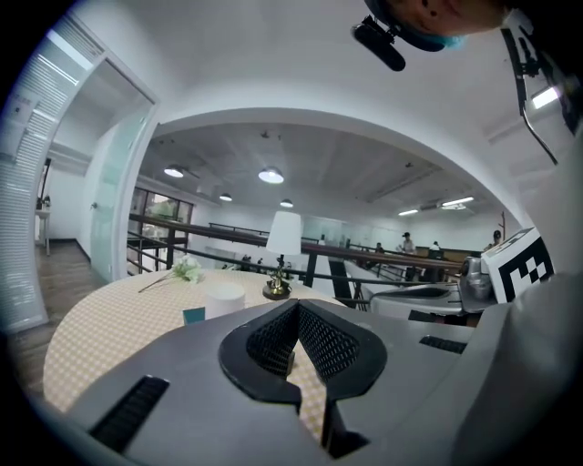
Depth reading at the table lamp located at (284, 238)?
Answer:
0.54 meters
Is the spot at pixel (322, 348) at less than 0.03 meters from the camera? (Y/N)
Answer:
N
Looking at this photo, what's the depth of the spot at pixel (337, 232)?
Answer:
5.97 meters
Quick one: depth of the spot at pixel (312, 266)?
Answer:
1.00 meters
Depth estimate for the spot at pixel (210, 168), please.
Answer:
4.09 meters
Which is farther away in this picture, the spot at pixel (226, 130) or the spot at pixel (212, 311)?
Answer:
the spot at pixel (226, 130)
